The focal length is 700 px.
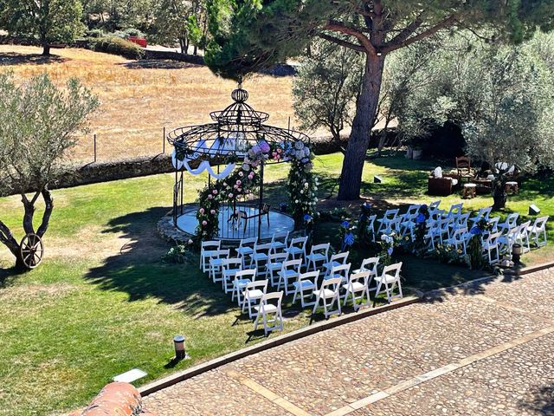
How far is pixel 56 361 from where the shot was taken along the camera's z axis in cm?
1156

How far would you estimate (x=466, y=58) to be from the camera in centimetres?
2727

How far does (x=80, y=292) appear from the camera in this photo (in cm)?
1498

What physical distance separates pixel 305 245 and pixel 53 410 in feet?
25.2

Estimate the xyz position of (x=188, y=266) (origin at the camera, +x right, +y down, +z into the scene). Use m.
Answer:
(-2.10, 1.38, 16.56)

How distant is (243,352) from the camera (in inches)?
468

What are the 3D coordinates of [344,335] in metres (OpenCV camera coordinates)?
(1.23, 2.34, 12.81)

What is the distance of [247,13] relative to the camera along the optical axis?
18.1 m

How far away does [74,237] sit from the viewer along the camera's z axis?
19.1 meters

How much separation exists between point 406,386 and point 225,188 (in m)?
8.48

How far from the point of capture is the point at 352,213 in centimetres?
2178

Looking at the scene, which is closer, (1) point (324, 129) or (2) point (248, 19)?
(2) point (248, 19)

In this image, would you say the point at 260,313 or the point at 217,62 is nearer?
the point at 260,313

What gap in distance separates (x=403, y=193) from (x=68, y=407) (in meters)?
17.1

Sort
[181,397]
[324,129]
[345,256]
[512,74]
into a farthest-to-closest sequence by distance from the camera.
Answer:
[324,129] → [512,74] → [345,256] → [181,397]

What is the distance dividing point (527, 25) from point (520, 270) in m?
6.51

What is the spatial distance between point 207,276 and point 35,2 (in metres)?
42.8

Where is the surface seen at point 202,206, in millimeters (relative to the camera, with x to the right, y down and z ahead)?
(-1891, -33, 17875)

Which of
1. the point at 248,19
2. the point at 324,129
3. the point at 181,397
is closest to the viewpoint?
the point at 181,397

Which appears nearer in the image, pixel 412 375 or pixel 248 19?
pixel 412 375

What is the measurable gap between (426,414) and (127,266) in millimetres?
8889

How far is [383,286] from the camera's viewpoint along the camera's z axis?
15.3m

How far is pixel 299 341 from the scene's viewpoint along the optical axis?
494 inches
